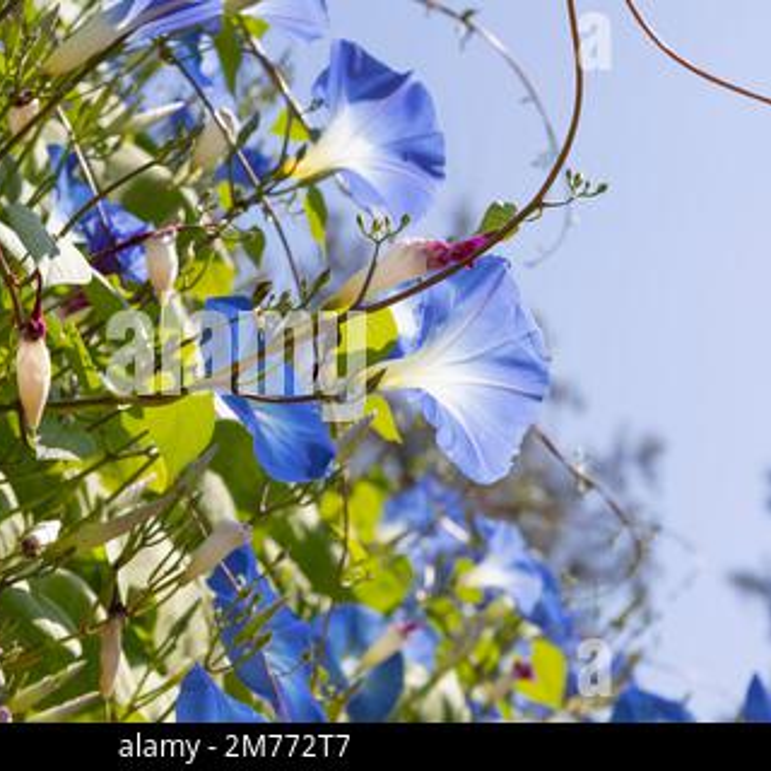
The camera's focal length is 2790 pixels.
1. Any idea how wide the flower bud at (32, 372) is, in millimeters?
About 10mm
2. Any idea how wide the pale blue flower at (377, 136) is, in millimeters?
About 72mm
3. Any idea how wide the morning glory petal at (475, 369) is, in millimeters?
About 74mm
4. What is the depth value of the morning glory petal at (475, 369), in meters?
About 0.98m
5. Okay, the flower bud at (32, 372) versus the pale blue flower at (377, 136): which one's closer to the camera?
The flower bud
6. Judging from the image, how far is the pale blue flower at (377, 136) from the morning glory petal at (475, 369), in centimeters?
About 13cm
